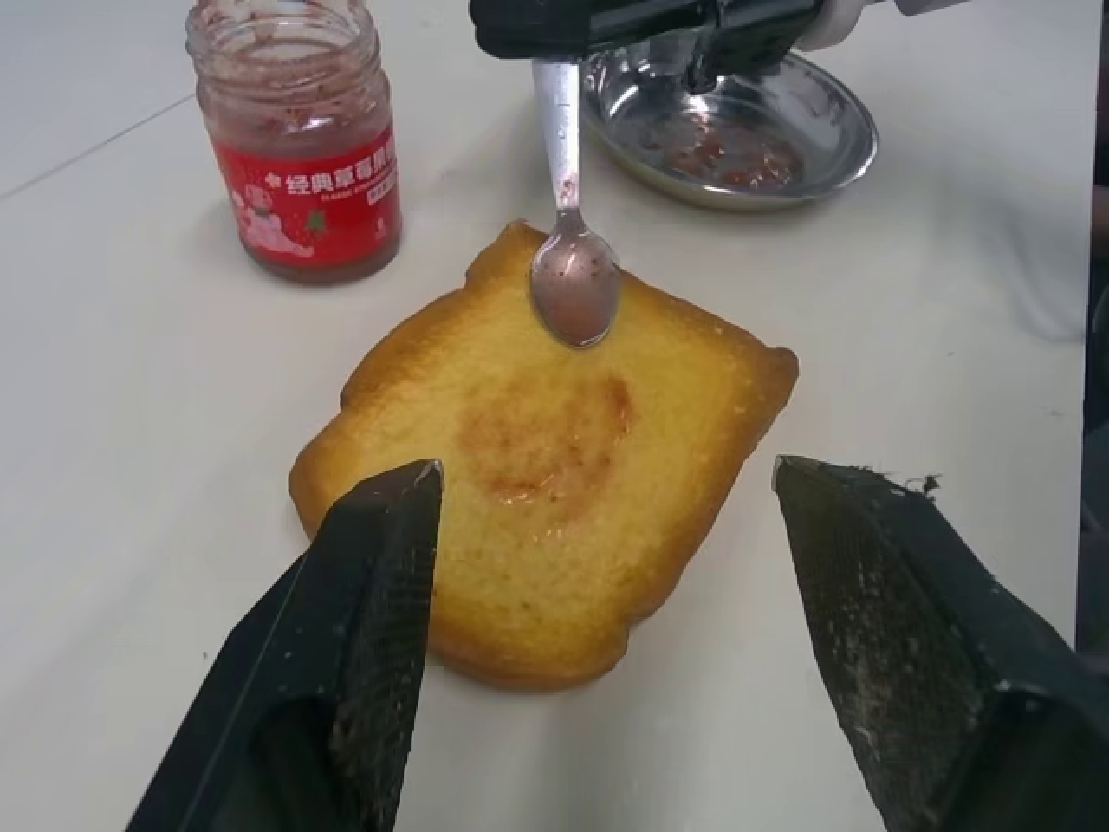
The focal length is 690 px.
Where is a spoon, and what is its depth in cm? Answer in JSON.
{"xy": [576, 276], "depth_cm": 20.8}
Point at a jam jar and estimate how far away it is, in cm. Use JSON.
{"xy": [290, 77], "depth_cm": 18.5}
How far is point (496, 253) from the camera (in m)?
0.229
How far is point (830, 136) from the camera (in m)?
0.313
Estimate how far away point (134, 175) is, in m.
0.268
